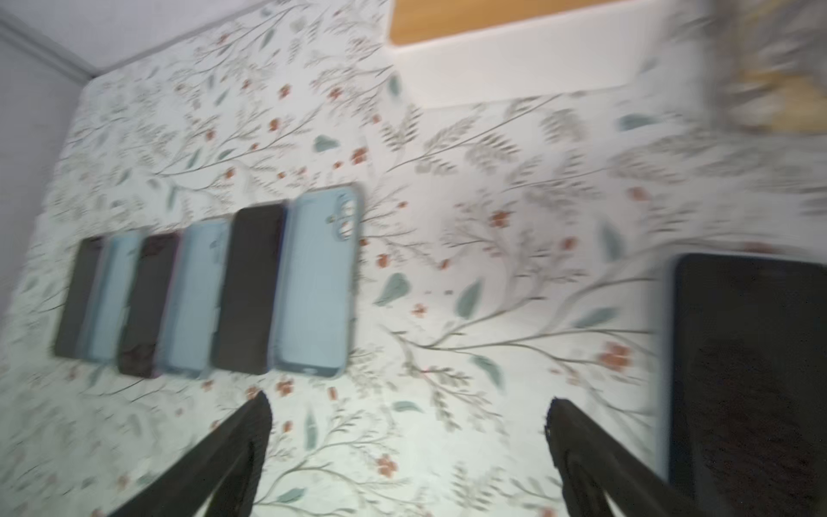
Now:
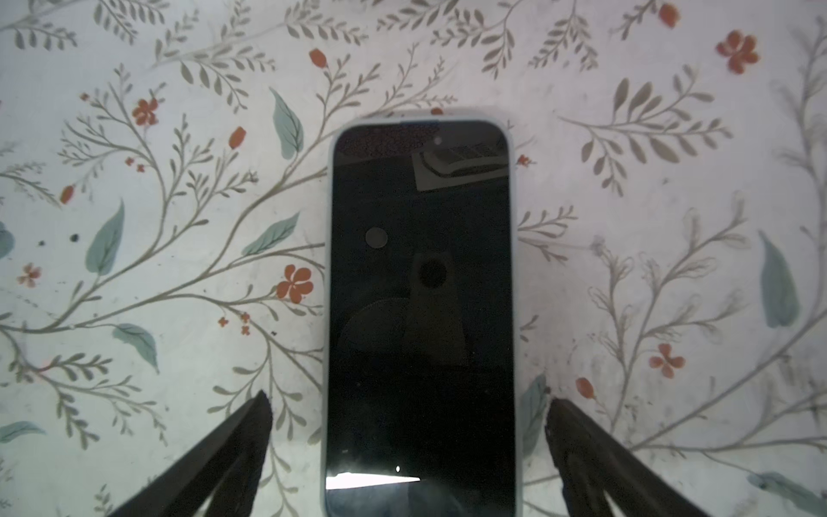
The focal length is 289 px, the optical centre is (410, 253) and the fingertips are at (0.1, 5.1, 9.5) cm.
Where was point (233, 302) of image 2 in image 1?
[563, 359]
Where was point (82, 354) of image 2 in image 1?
[451, 368]
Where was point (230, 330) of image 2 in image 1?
[561, 379]
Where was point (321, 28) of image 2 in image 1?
[641, 172]
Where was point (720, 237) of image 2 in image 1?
out of view
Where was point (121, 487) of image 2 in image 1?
[473, 467]
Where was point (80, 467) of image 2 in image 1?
[446, 443]
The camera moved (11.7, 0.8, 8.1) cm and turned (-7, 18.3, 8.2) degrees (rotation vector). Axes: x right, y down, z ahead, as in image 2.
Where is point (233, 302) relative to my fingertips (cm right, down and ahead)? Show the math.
In image 1: (563, 359)
Lens distortion: small
Without the rotation = (563, 359) rotated by (7, -18.3, -8.2) degrees = (465, 298)
Disparity in x = 465 - 233 = 232 px
Pixels from centre = 465 - 410 = 55 px
Depth = (focal length · move right - pixels from centre · move ahead) / disparity = (289 · 11.7 - 55 · 8.1) / 232 = (3381.3 - 445.5) / 232 = 2935.8 / 232 = 12.7 cm
Right of the camera = (x - centre x) · depth / focal length = (233 - 410) · 12.7 / 289 = -7.8 cm
Down from the camera = (y - centre y) · depth / focal length = (302 - 253) · 12.7 / 289 = 2.2 cm
From the fingertips = (right, down, depth) - fingertips = (-7.8, 2.2, 12.7) - (0.1, 5.1, 9.5) = (-7.9, -2.9, 3.2) cm
Would closing now pinch that exact spot? no
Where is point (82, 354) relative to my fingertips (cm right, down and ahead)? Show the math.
In image 1: (451, 368)
Lens distortion: small
Without the rotation = (451, 368) rotated by (7, -18.3, -8.2) degrees = (371, 328)
Disparity in x = 371 - 82 = 289 px
Pixels from centre = 371 - 410 = -39 px
Depth = (focal length · move right - pixels from centre · move ahead) / disparity = (289 · 11.7 - (-39) · 8.1) / 289 = (3381.3 - (-315.9)) / 289 = 3697.2 / 289 = 12.8 cm
Right of the camera ≈ -14.5 cm
Down from the camera ≈ 4.2 cm
From the fingertips = (right, down, depth) - fingertips = (-14.5, 4.2, 12.8) - (0.1, 5.1, 9.5) = (-14.6, -0.9, 3.3) cm
Would closing now pinch that exact spot? no
